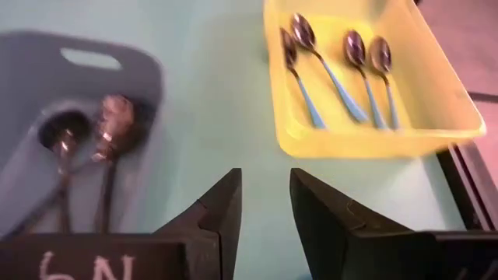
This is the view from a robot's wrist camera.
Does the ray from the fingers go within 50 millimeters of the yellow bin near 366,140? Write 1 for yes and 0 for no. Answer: 0
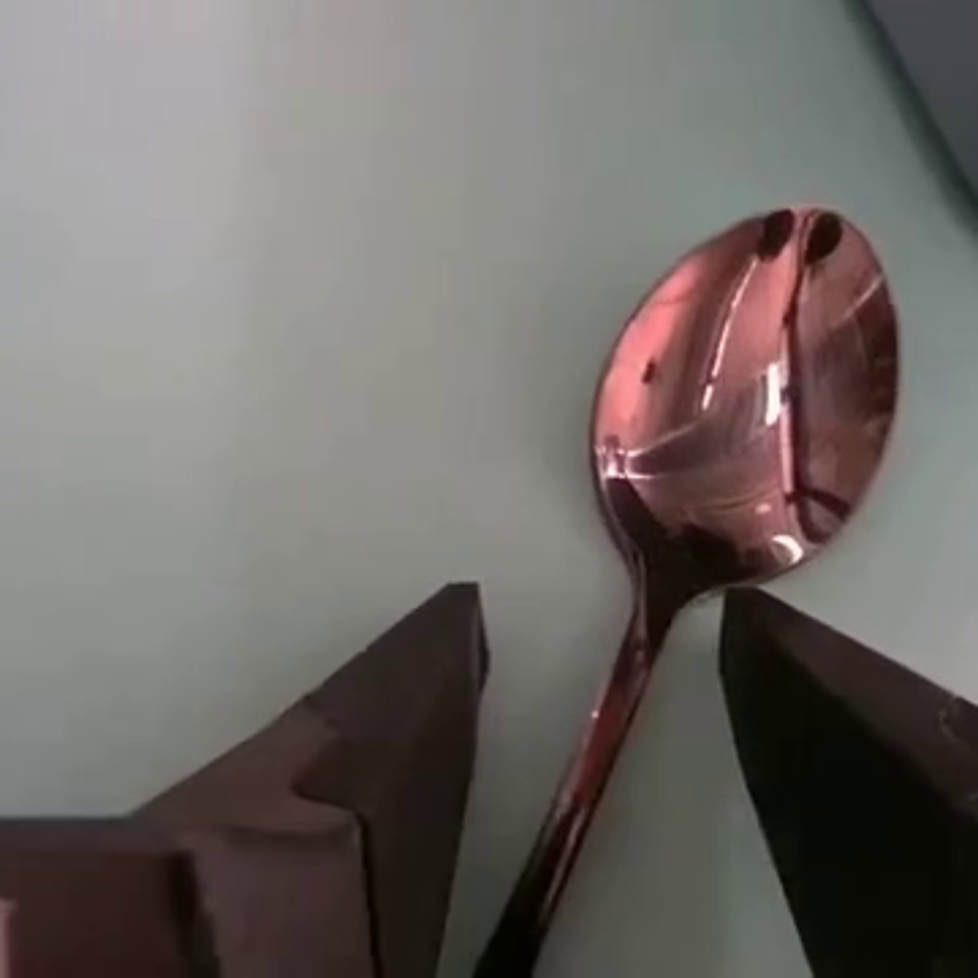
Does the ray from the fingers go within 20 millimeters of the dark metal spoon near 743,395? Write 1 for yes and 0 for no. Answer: 0
